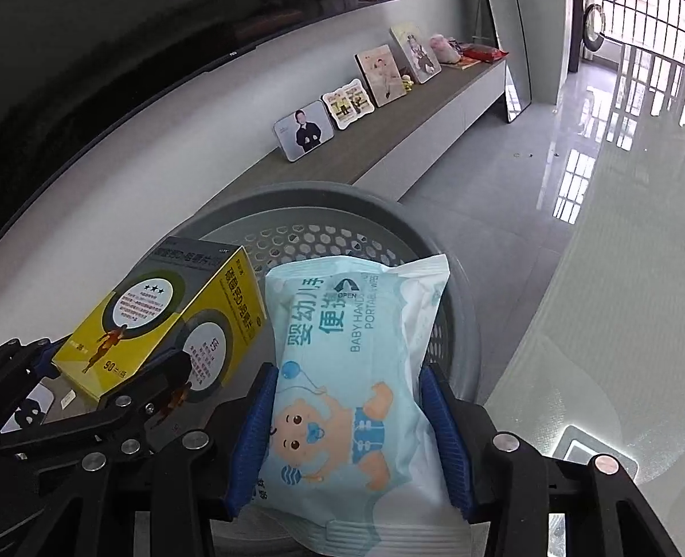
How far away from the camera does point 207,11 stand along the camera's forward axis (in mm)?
556

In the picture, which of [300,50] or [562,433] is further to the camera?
[300,50]

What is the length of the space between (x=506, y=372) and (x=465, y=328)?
0.038 metres

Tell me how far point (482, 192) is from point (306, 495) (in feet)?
4.567

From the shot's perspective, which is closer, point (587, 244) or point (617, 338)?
point (617, 338)

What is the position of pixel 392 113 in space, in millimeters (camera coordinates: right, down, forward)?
(155, -516, 1016)

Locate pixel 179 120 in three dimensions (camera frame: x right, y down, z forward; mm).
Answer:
(-386, -375, 713)

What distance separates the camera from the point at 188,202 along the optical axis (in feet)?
2.726

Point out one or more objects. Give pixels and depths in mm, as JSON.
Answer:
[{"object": "box", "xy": [159, 326], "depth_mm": 152}, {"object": "bin", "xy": [461, 322], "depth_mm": 168}]

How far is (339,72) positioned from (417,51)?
0.356 meters

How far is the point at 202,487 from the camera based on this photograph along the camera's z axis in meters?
0.062

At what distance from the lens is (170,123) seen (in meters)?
0.700

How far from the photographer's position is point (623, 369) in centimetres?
11.6

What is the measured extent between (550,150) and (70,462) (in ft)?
6.175

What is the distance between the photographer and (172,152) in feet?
2.424

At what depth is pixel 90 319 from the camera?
16.2 centimetres

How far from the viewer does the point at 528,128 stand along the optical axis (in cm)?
157.2

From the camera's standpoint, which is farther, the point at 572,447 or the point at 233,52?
the point at 233,52
